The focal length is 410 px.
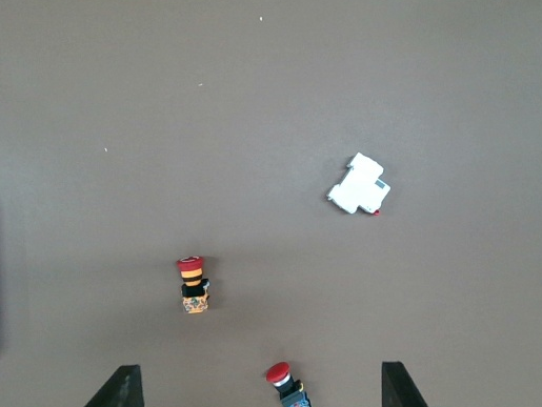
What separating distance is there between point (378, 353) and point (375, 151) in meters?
0.303

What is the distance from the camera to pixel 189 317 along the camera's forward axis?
605 mm

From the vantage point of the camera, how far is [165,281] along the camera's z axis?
0.606m

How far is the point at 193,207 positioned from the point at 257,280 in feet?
0.468

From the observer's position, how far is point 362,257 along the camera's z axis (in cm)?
59.6

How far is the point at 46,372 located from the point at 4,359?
0.216 ft

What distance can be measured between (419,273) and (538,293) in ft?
0.609

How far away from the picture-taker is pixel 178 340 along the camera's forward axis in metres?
0.607

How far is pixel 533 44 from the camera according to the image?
58.4 centimetres

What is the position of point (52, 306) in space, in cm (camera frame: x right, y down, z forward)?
(-32.6, 15.4, 61.1)

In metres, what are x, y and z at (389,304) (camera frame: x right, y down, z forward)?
(0.178, 0.152, 0.596)

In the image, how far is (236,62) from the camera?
59.9 cm

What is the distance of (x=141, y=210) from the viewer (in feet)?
1.986

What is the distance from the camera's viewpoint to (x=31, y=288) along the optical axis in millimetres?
612

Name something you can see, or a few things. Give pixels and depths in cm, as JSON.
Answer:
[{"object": "red push button", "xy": [286, 389], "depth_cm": 57.6}]
